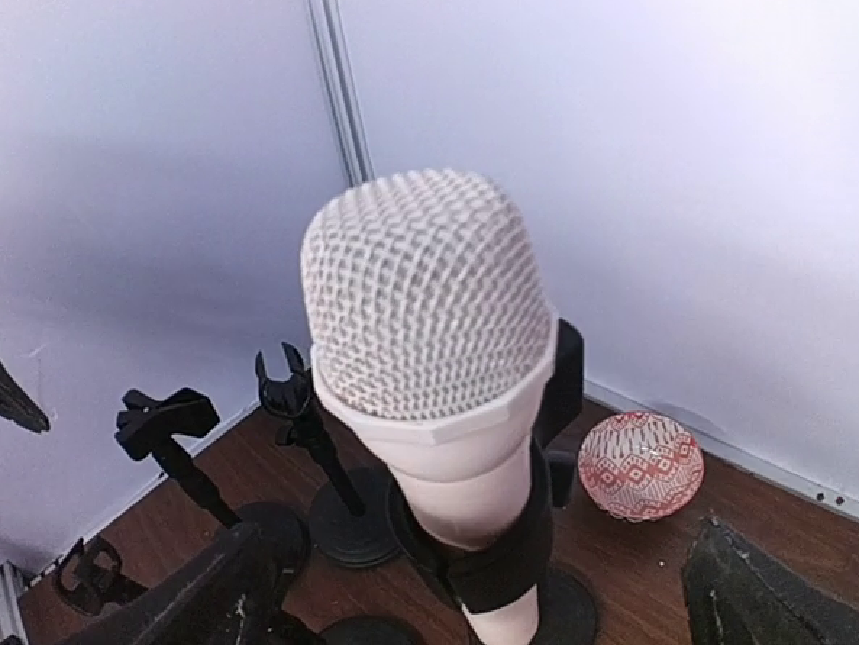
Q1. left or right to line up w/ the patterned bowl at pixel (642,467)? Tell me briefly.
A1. Right for the patterned bowl at pixel (642,467).

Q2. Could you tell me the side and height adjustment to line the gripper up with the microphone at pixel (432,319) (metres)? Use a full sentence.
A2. The offset is 0.008 m to the left and 0.053 m up.

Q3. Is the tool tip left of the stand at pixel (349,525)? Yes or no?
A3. no

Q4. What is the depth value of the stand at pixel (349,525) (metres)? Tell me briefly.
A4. Approximately 0.430 m.

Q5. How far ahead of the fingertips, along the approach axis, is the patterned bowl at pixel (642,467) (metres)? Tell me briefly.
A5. 0.281 m along the approach axis.

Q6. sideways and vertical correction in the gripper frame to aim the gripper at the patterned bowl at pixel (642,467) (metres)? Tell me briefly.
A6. Shift 0.169 m to the right and 0.252 m down.

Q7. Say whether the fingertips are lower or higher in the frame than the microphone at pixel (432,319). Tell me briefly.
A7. The fingertips are lower in the frame.

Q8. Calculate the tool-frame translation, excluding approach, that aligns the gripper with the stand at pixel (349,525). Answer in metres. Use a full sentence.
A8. It's 0.119 m to the left and 0.290 m down in the gripper's frame.

